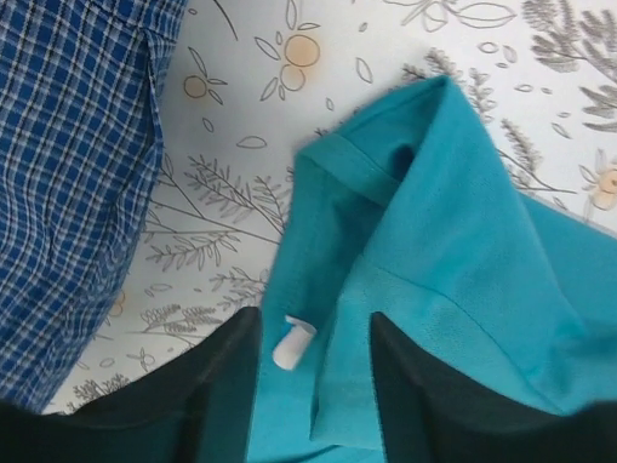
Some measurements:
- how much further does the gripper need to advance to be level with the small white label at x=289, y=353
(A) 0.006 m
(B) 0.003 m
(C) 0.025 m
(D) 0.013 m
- (C)
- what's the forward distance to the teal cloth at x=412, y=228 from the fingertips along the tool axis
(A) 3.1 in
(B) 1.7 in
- (B)
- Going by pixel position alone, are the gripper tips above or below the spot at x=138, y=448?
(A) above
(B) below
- (A)
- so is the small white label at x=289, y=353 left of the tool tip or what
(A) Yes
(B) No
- (A)
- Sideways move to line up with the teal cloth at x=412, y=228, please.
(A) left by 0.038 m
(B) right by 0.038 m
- (B)
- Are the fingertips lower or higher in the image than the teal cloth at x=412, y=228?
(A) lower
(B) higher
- (A)
